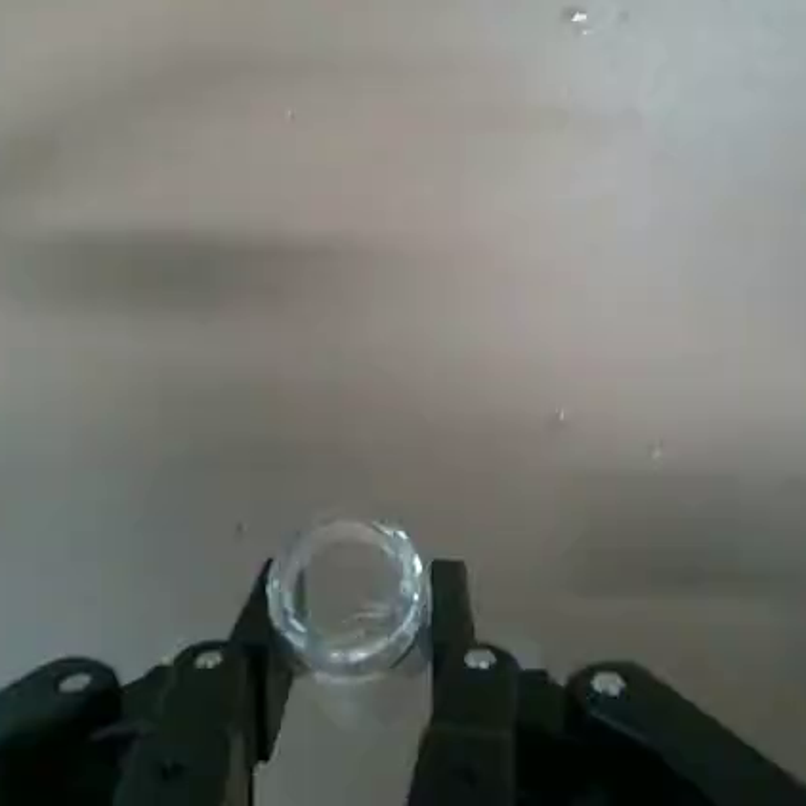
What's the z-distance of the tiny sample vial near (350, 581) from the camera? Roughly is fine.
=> Roughly 13 cm from the viewpoint.
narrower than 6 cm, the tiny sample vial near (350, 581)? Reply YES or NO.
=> YES
